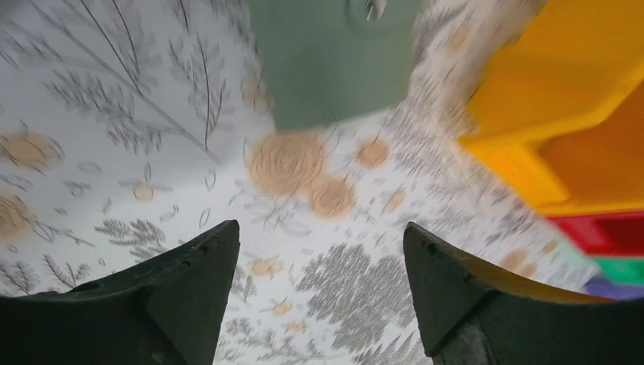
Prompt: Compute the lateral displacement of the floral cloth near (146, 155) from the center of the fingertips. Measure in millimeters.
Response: From here, 85 mm to the left.

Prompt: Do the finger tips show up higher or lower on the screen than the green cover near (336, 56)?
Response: The finger tips are lower in the photo.

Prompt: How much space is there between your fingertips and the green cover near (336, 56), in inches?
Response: 3.3 in in a straight line.

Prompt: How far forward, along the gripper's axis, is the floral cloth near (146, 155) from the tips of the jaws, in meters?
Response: 0.032 m.

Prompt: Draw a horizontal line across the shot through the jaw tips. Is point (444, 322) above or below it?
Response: In the shot, point (444, 322) is below the jaw tips.

